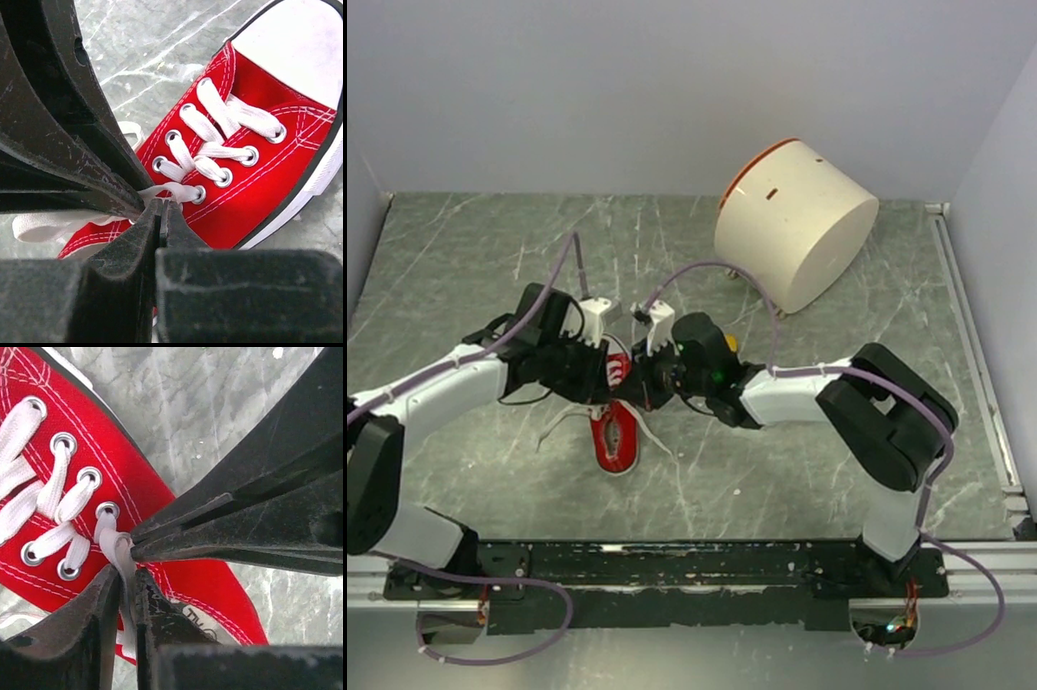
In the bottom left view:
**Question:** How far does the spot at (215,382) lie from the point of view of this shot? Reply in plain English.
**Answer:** The depth of the spot at (215,382) is 0.206 metres.

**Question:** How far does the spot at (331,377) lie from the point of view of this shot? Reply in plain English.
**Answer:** The depth of the spot at (331,377) is 0.081 metres.

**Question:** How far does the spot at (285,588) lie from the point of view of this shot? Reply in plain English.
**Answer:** The depth of the spot at (285,588) is 0.262 metres.

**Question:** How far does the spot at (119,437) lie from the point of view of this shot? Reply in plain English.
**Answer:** The depth of the spot at (119,437) is 0.152 metres.

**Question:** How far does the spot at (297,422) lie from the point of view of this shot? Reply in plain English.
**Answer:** The depth of the spot at (297,422) is 0.089 metres.

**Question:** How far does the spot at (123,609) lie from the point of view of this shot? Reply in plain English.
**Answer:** The depth of the spot at (123,609) is 0.147 metres.

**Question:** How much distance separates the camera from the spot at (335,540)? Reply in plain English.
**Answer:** The range from the camera to the spot at (335,540) is 0.084 metres.

